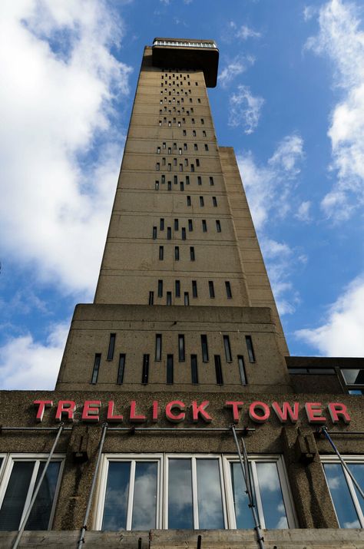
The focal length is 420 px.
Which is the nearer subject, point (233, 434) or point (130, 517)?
point (130, 517)

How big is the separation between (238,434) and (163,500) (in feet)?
11.0

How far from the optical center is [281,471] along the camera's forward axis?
1320 centimetres

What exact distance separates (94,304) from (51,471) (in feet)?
41.1

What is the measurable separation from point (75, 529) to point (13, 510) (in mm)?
2160

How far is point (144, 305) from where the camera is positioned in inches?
973

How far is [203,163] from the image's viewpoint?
41.3m

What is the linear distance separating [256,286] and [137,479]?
29.3 metres

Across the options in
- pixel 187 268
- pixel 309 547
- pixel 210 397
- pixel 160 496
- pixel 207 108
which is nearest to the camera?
pixel 309 547

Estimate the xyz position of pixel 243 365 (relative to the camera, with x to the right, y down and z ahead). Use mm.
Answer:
(3361, 4968, 22562)

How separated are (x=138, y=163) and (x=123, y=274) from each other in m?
15.1

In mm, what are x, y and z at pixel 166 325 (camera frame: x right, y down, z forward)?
(-910, 2929, 23984)

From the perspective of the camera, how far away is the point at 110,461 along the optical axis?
1323cm

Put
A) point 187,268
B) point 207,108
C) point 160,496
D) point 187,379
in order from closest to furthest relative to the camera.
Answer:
point 160,496 → point 187,379 → point 187,268 → point 207,108

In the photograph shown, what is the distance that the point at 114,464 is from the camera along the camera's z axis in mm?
13188

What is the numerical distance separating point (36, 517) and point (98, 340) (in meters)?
11.4

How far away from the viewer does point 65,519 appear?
454 inches

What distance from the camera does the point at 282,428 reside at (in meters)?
14.1

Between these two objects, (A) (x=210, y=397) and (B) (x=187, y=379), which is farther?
(B) (x=187, y=379)

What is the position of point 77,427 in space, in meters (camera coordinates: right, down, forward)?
(-3.43, 5.04, 13.69)

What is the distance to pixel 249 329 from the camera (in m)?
24.1

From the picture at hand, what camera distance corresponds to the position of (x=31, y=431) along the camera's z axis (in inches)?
543

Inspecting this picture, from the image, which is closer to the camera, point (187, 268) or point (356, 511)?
point (356, 511)
